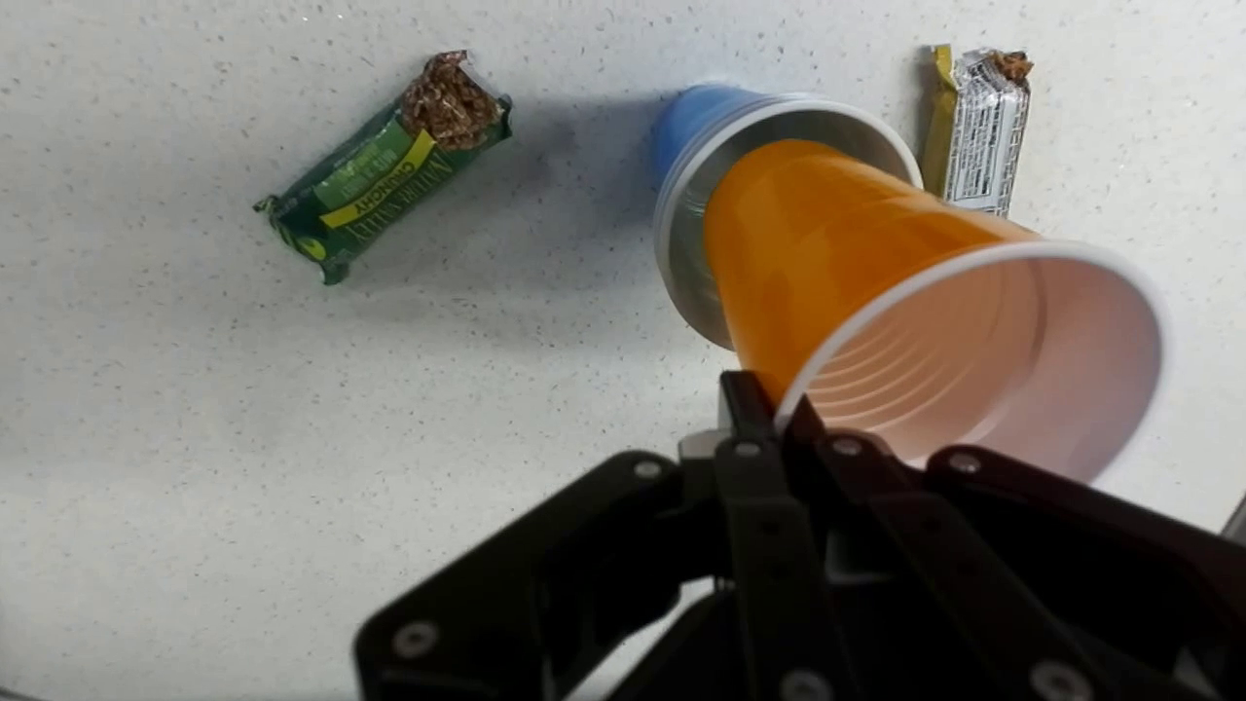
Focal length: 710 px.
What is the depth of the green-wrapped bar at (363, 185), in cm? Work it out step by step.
Physical size ≈ 11.9 cm
Opposite edges: (292, 247), (481, 85)
Size in the image = √((481 − 292)² + (247 − 85)²) = 249 px
Depth = focal length × physical size / size in the image = 710 × 11.9 / 249 = 33.9 cm
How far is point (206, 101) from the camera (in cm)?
32.1
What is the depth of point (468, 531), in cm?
47.0
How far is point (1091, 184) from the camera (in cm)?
38.6
